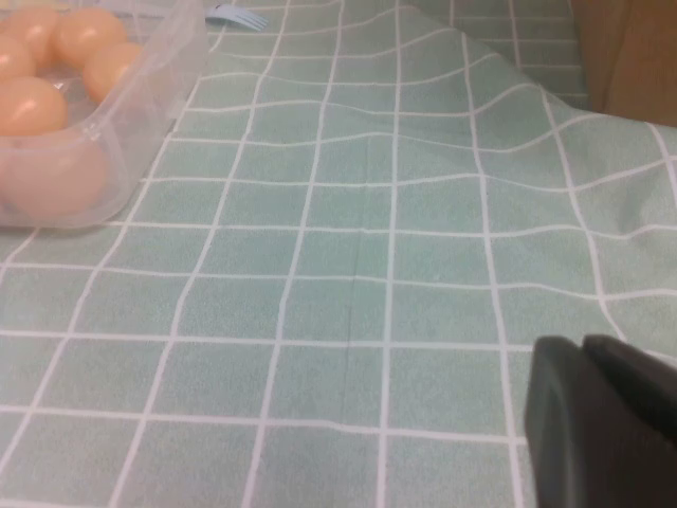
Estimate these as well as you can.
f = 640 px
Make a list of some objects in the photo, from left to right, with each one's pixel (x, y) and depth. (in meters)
- orange egg: [29, 106], 0.354 m
- orange egg: [34, 26], 0.427 m
- orange egg: [59, 175], 0.302 m
- clear plastic container: [83, 174], 0.307 m
- orange egg: [85, 32], 0.416 m
- orange egg: [102, 72], 0.380 m
- cardboard box: [628, 48], 0.333 m

